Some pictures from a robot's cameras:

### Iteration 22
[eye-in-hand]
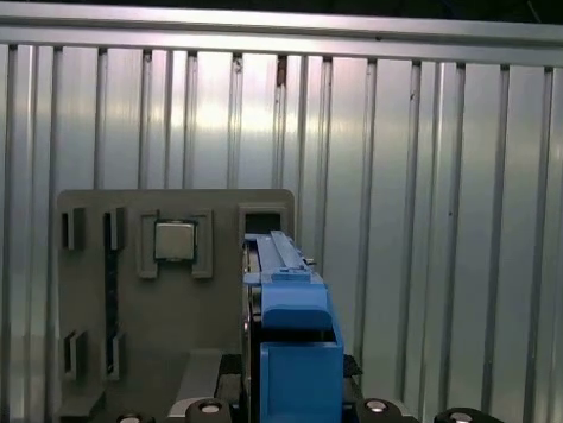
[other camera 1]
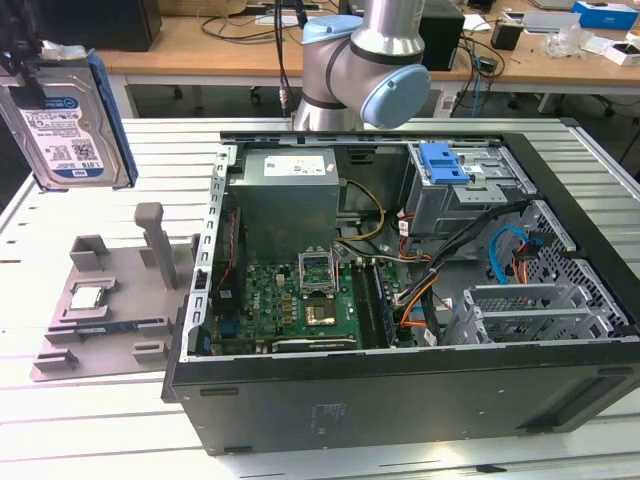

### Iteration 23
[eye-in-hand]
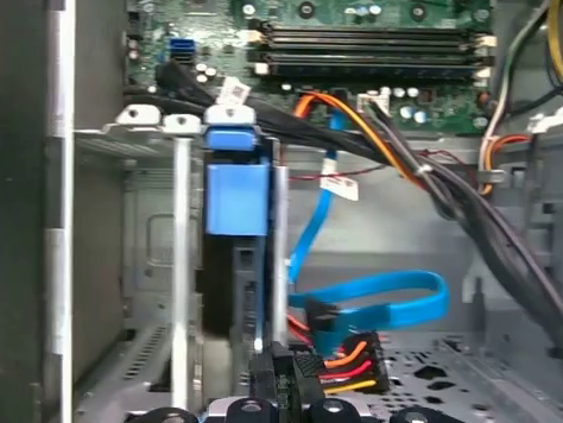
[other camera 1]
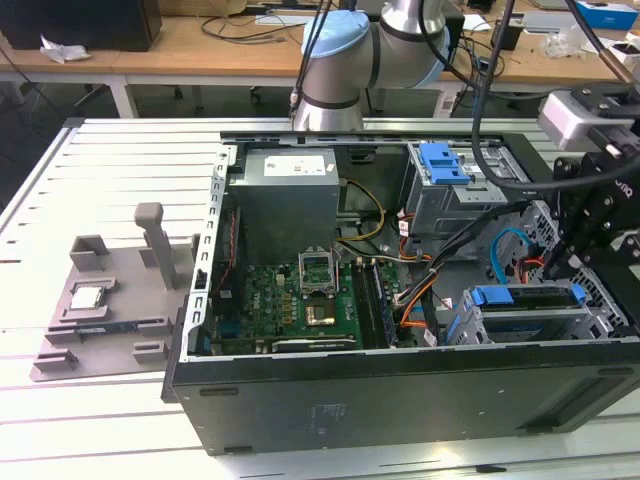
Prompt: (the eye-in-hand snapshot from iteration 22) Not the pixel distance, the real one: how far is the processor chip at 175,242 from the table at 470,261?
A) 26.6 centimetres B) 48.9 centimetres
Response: A

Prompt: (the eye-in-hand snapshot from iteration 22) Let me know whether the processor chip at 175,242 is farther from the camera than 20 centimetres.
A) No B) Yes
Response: B

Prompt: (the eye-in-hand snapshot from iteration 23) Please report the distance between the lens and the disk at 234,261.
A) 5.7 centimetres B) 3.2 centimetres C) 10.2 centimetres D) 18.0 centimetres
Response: D

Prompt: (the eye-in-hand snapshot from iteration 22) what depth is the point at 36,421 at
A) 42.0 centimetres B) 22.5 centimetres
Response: A

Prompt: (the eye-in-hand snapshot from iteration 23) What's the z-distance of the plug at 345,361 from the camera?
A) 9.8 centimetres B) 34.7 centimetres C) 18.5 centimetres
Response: C

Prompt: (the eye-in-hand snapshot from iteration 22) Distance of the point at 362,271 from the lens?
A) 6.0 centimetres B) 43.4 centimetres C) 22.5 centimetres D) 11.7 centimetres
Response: B

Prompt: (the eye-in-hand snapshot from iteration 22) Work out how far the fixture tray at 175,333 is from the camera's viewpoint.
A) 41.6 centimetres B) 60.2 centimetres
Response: A

